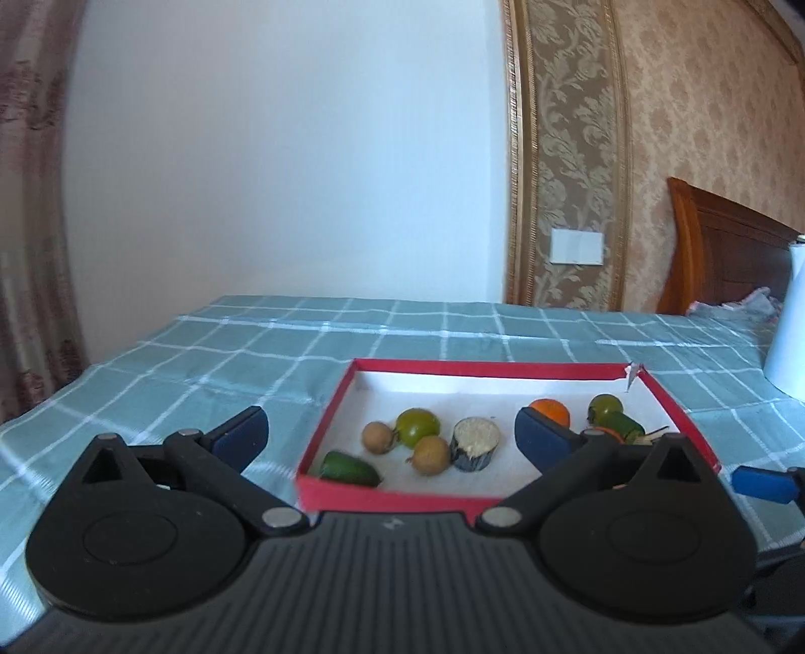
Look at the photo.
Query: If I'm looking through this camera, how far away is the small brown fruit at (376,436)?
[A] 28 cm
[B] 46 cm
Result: A
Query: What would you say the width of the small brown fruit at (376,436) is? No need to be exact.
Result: 3 cm
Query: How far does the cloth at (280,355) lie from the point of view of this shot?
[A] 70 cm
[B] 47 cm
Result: B
